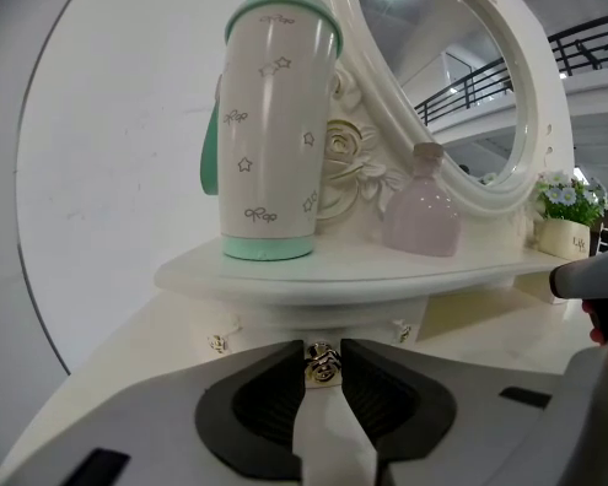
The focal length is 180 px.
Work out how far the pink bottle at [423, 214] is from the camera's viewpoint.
13.7cm
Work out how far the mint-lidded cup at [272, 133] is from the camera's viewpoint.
8.6cm
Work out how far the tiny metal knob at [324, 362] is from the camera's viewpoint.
9.7cm
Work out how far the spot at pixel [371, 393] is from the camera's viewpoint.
6.6cm
